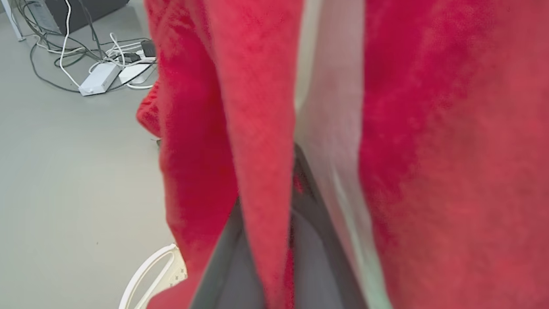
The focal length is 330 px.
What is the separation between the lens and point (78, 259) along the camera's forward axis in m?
0.669

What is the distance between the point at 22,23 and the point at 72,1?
38.4cm

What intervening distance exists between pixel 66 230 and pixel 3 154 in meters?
0.442

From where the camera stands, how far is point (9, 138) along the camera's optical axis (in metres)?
1.007

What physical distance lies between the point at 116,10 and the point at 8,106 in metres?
0.998

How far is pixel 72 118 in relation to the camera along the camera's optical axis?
1049mm

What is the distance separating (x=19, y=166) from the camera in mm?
902

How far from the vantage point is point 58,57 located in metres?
1.406

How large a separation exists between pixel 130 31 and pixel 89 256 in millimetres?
1308

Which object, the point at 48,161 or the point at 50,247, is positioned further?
the point at 48,161

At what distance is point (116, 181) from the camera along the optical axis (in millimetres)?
821

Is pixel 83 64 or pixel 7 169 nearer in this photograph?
pixel 7 169

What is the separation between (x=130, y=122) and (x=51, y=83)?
518 mm

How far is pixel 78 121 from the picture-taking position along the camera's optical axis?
1.035 m

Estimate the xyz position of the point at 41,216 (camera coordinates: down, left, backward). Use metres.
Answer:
(0.145, 0.548, -0.763)

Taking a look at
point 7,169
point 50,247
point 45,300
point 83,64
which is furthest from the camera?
point 83,64

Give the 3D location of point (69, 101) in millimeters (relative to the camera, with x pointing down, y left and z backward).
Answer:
(-186, 722, -1127)

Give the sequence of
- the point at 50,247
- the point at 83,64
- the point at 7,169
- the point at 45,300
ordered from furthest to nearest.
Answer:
1. the point at 83,64
2. the point at 7,169
3. the point at 50,247
4. the point at 45,300

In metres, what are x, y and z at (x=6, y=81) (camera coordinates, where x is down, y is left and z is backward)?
(-0.303, 1.113, -1.308)

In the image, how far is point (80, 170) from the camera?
0.861 m

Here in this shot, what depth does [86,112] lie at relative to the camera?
106.5 cm

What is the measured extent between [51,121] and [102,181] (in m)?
0.410
